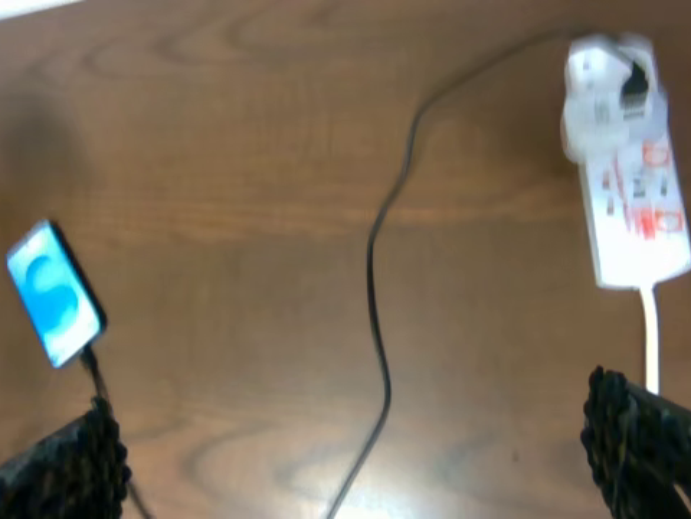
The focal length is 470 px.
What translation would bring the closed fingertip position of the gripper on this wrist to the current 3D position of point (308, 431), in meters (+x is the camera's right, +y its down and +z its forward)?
(-0.031, 0.119, 0.322)

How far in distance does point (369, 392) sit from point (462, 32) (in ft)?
1.176

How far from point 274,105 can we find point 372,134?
0.116 metres

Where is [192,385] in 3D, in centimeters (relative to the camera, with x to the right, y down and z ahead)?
(-15.0, 12.3, 45.5)

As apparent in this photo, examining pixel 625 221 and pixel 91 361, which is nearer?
pixel 625 221

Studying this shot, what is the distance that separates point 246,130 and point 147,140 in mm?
126

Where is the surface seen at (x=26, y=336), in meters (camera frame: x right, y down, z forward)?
(-0.361, 0.087, 0.519)

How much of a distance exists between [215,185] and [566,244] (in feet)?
1.139

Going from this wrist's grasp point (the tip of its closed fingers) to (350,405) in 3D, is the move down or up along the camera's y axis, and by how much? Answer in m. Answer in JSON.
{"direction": "down", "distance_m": 0.094}

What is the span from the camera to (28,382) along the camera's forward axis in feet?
1.658

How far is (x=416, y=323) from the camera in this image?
413 mm

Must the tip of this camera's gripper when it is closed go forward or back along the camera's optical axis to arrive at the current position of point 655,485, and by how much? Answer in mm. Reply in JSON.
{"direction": "back", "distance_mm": 27}

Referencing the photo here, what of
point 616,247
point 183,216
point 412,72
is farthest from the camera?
point 183,216

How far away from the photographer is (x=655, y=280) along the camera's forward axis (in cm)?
35.3

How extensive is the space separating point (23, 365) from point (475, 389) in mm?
483

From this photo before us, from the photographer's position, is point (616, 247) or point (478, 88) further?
point (478, 88)

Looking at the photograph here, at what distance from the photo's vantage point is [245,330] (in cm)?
45.3

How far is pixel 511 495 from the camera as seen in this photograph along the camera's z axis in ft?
1.204

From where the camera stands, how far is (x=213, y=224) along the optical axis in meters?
0.486

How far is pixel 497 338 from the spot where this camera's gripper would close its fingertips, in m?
0.327

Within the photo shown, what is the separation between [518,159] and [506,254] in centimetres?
8.9

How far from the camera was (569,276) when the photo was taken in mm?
391

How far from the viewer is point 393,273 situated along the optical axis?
0.428 meters

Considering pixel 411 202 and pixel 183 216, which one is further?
pixel 183 216

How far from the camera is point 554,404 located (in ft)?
1.223

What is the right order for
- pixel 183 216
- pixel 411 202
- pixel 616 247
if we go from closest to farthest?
pixel 616 247 → pixel 411 202 → pixel 183 216

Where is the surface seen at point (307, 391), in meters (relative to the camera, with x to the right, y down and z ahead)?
(-0.035, 0.120, 0.424)
